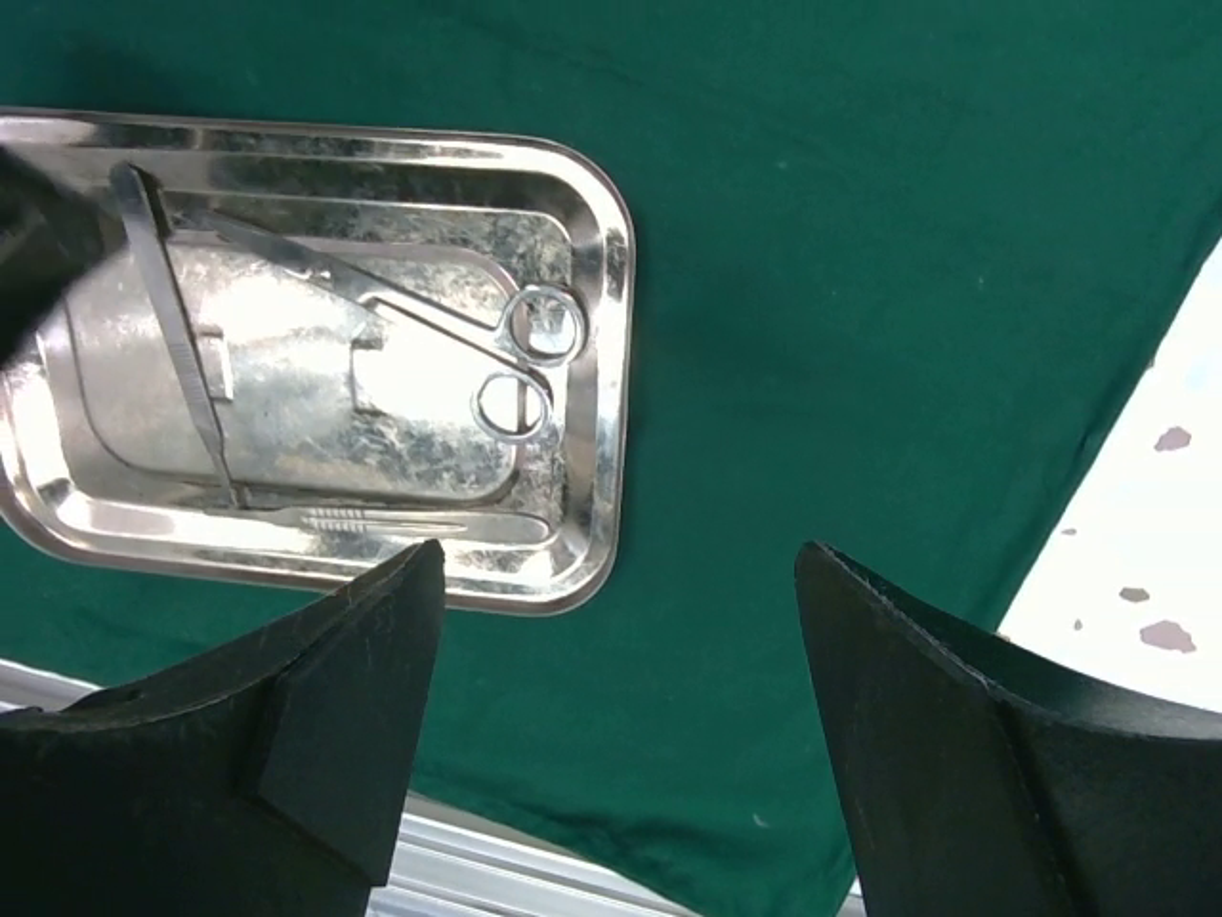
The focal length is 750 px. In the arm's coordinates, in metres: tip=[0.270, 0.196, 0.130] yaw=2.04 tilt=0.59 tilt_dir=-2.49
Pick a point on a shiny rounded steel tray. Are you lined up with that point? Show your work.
Shiny rounded steel tray: pixel (358, 447)
Where the gripper would land: (664, 423)
Error right in the picture: about -0.113 m
Error up in the picture: about -0.012 m
Picture right, in the arm's axes = (cos(yaw), sin(yaw)) = (cos(2.04), sin(2.04)) = (-0.452, 0.892)
Picture up, in the arm's axes = (-sin(yaw), cos(yaw)) = (-0.892, -0.452)
Move = error right * picture right + error up * picture up = -0.113 * (-0.452, 0.892) + (-0.012) * (-0.892, -0.452) = (0.062, -0.095) m
Goal = tip + move = (0.270, 0.196) + (0.062, -0.095) = (0.332, 0.101) m
Length of the move = sqrt(0.062^2 + (-0.095)^2) = 0.113 m
Lined up (within 0.02 m)? 0.113 >= 0.02, so no
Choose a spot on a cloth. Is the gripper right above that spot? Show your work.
Cloth: pixel (927, 218)
Where the gripper would land: (664, 423)
Error right in the picture: about 0.079 m
Error up in the picture: about 0.068 m
Picture right, in the arm's axes = (cos(yaw), sin(yaw)) = (cos(2.04), sin(2.04)) = (-0.452, 0.892)
Picture up, in the arm's axes = (-sin(yaw), cos(yaw)) = (-0.892, -0.452)
Move = error right * picture right + error up * picture up = 0.079 * (-0.452, 0.892) + 0.068 * (-0.892, -0.452) = (-0.096, 0.040) m
Goal = tip + move = (0.270, 0.196) + (-0.096, 0.040) = (0.174, 0.236) m
Length of the move = sqrt((-0.096)^2 + 0.040^2) = 0.104 m
Lined up (within 0.02 m)? 0.104 >= 0.02, so no
